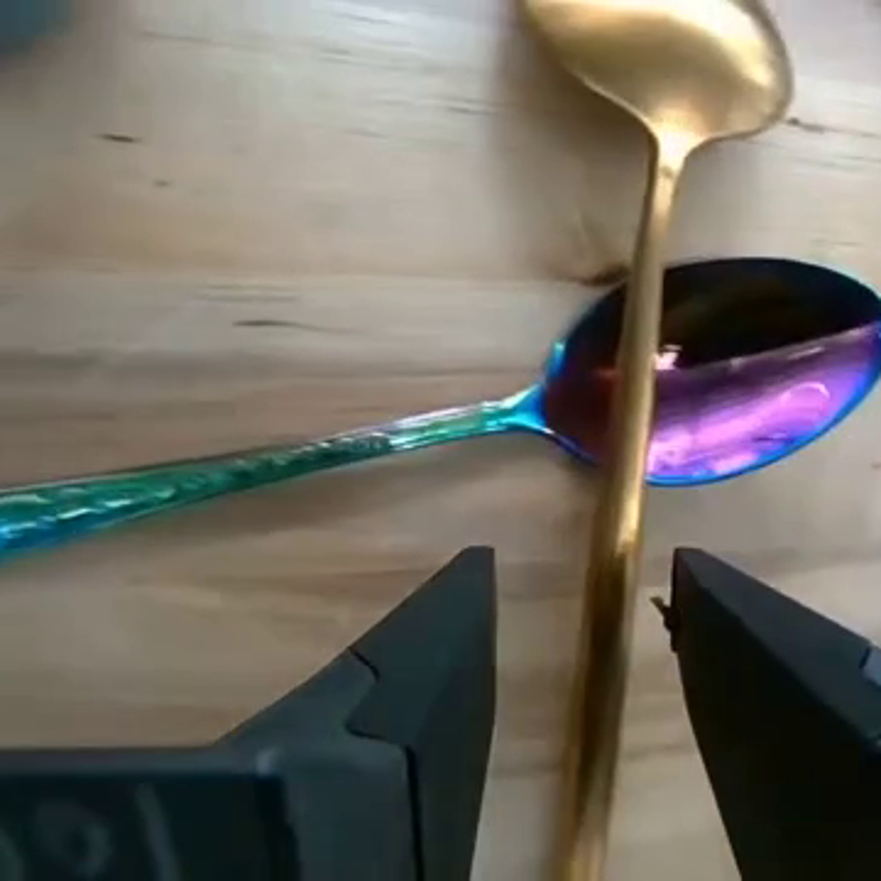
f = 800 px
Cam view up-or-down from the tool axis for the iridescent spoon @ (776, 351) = Up.
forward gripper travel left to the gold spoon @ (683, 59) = 4 centimetres.
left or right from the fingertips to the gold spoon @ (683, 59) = Right.
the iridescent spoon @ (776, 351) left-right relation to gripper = Right.
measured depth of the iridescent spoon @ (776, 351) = 11 centimetres.
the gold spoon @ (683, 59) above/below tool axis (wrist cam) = 7 centimetres up.
